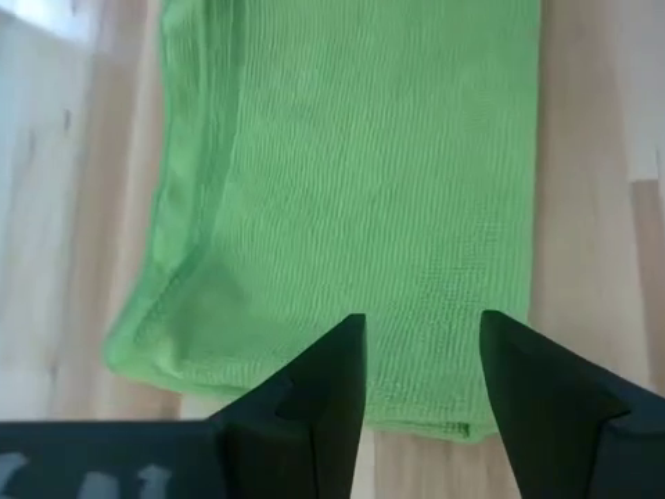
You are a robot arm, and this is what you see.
[INFO] camera range to pixel 438,449 (millimeters): 149
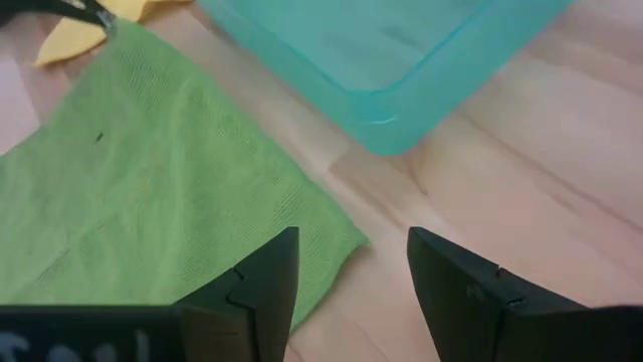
[INFO] camera range to pixel 249,75 (millimeters): 248
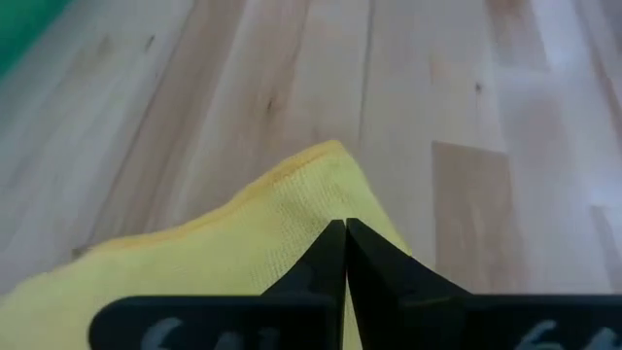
[INFO] camera range to pixel 552,248 (millimeters): 163
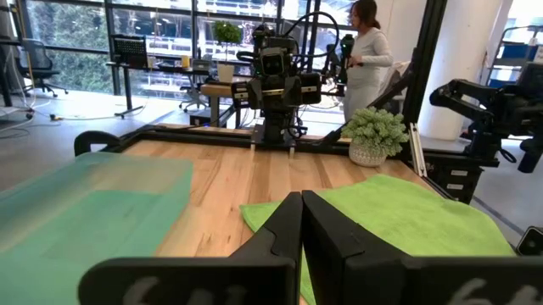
[INFO] camera range to pixel 75,13 (millimeters): 3764
